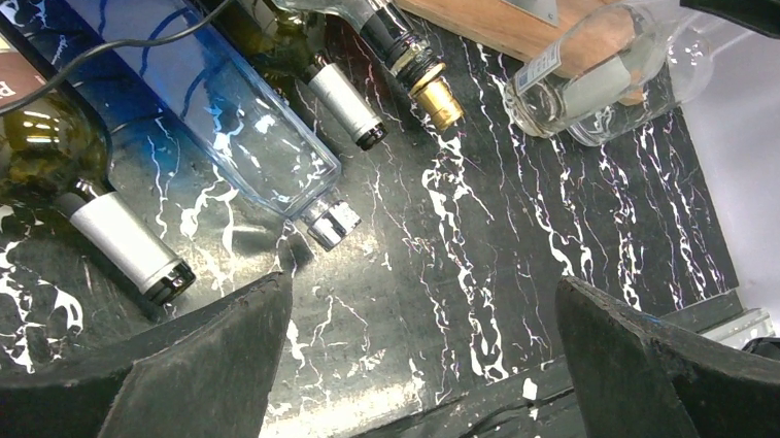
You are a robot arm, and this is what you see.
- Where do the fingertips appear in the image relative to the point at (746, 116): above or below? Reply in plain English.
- In the image, the fingertips are below the point at (746, 116).
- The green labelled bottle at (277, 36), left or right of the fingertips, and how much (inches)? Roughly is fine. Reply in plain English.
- The side-to-side move that centers the gripper on the green labelled bottle at (277, 36) is 4 inches to the left.
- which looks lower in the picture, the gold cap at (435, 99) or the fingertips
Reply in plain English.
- The fingertips are lower in the picture.
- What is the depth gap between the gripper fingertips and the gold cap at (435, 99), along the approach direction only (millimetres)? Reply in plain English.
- The approach-axis offset between the TCP and the gold cap at (435, 99) is 271 millimetres.
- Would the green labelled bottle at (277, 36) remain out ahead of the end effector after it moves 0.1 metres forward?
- yes
